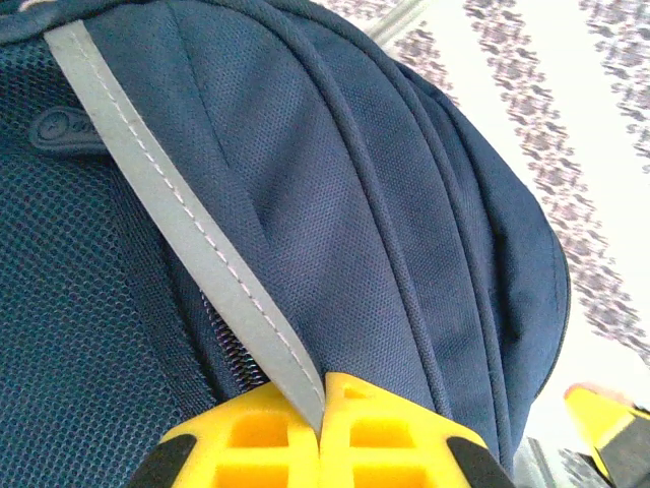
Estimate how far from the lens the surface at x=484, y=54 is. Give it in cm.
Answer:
63.5 cm
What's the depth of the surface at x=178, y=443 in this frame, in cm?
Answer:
6.2 cm
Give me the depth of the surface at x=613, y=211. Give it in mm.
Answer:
582 mm
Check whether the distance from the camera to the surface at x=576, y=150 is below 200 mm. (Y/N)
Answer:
N
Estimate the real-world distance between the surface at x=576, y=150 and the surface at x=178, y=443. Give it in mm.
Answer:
690 mm
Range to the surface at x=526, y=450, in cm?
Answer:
76.4 cm
